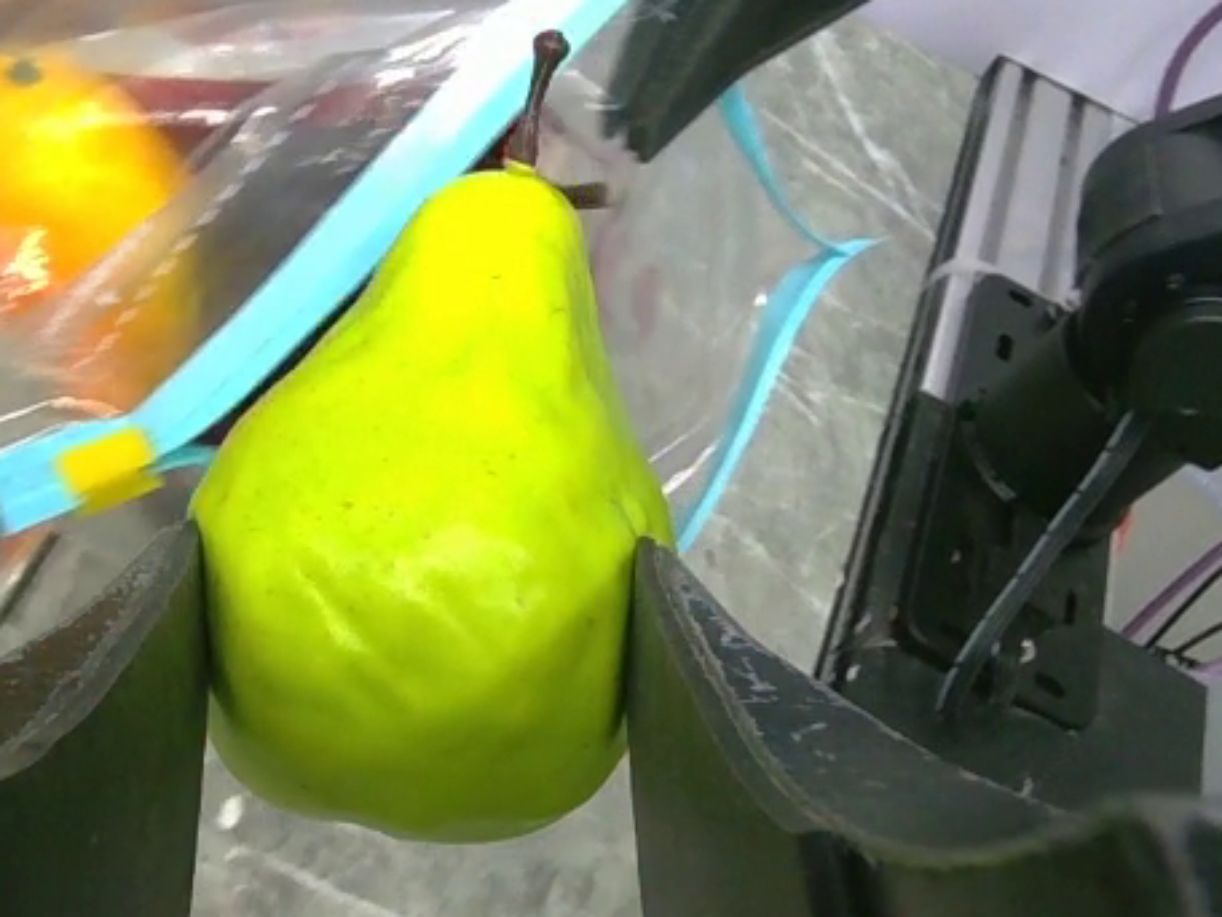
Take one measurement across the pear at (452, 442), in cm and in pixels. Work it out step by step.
Actual span ≈ 5.1 cm
Endpoints: (216, 463), (627, 427)
Span in the image = √((627 − 216)² + (463 − 427)²) = 413 px
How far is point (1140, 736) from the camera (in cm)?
37.7
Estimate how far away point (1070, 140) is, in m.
0.59
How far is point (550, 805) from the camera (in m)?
0.14
